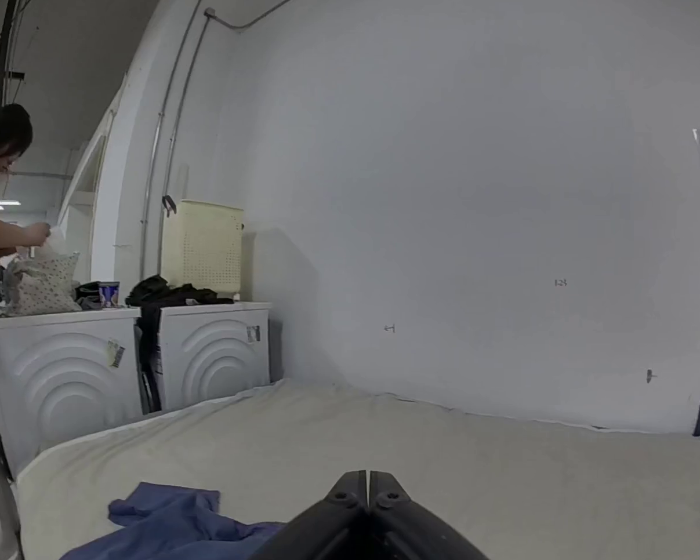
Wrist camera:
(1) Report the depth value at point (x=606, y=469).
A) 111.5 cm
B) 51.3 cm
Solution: B)
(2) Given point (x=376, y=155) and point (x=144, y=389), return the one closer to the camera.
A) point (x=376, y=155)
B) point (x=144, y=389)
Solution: B)
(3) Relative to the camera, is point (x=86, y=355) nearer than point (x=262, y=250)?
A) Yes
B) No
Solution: A)
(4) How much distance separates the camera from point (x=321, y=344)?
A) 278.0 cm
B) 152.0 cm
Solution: B)
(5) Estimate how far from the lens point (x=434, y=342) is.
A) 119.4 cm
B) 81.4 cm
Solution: A)
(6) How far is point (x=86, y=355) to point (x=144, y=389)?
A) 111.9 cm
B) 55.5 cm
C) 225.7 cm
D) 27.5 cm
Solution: D)
